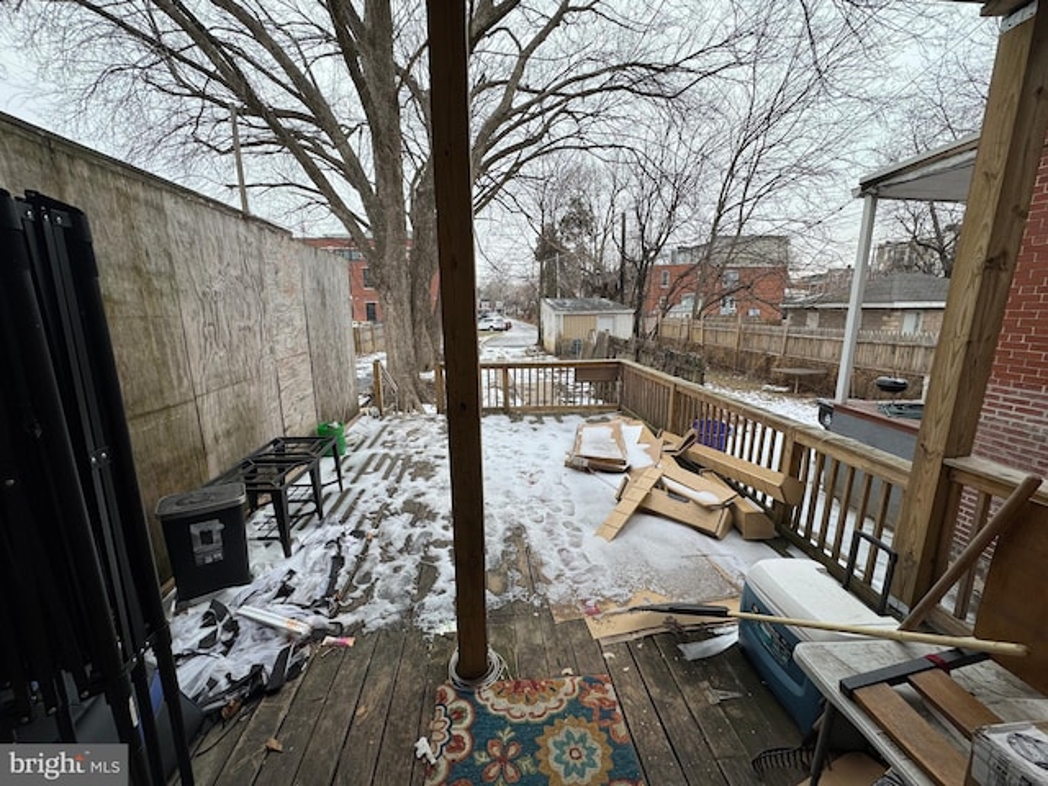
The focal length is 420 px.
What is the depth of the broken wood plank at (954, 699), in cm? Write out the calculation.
Edge pixels: (910, 680), (999, 722)
True size ≈ 24.6 cm
Size in pixels = √((999 − 910)² + (722 − 680)²) = 98 px
Distance from the camera = focal length × true size / size in pixels = 420 × 24.6 / 98 = 105.4 cm
